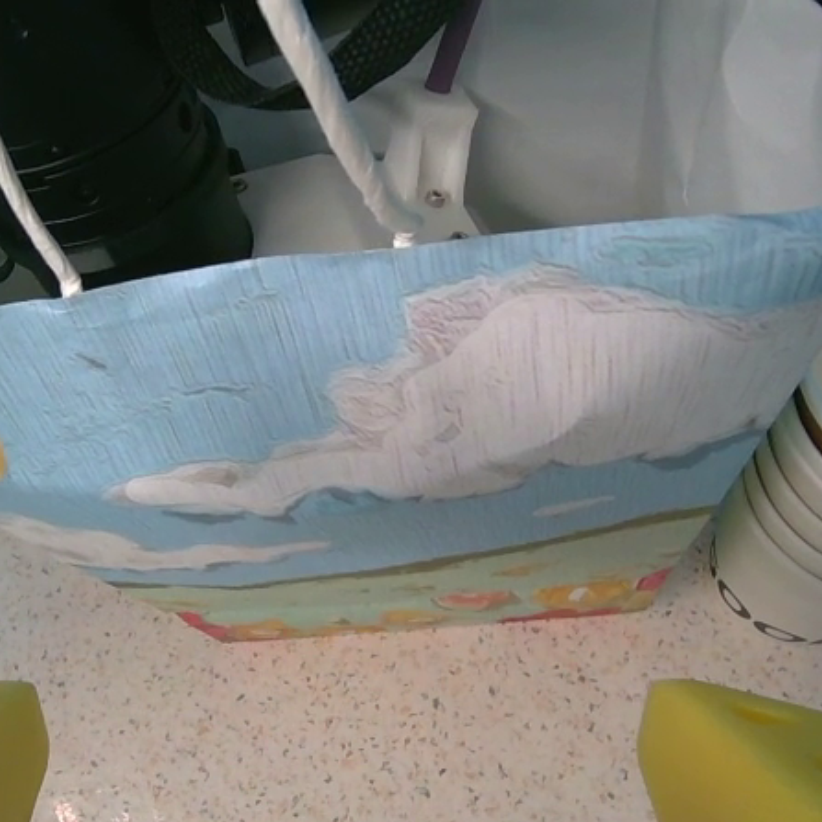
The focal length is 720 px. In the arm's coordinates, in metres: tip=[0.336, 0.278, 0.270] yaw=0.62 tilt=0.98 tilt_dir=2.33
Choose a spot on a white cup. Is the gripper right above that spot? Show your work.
White cup: pixel (765, 593)
Going straight down, the gripper lands at: (466, 806)
Offset right in the picture ≈ 0.120 m
Offset up in the picture ≈ 0.064 m
Picture right, in the arm's axes = (cos(yaw), sin(yaw)) = (cos(0.62), sin(0.62)) = (0.814, 0.581)
Picture up, in the arm's axes = (-sin(yaw), cos(yaw)) = (-0.581, 0.814)
Move = offset right · picture right + offset up · picture up = 0.120 · (0.814, 0.581) + 0.064 · (-0.581, 0.814) = (0.060, 0.122) m
New position = tip + move = (0.336, 0.278) + (0.060, 0.122) = (0.396, 0.400) m
Distance to move = √(0.060² + 0.122²) = 0.136 m
Lined up (within 0.02 m)? 0.136 ≥ 0.02, so no
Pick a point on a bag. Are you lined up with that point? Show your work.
Bag: pixel (366, 436)
Going straight down, the gripper lands at: (466, 806)
Offset right in the picture ≈ -0.001 m
Offset up in the picture ≈ 0.064 m
Picture right, in the arm's axes = (cos(yaw), sin(yaw)) = (cos(0.62), sin(0.62)) = (0.814, 0.581)
Picture up, in the arm's axes = (-sin(yaw), cos(yaw)) = (-0.581, 0.814)
Move = offset right · picture right + offset up · picture up = -0.001 · (0.814, 0.581) + 0.064 · (-0.581, 0.814) = (-0.038, 0.052) m
New position = tip + move = (0.336, 0.278) + (-0.038, 0.052) = (0.298, 0.330) m
Distance to move = √((-0.038)² + 0.052²) = 0.064 m
Lined up (within 0.02 m)? 0.064 ≥ 0.02, so no
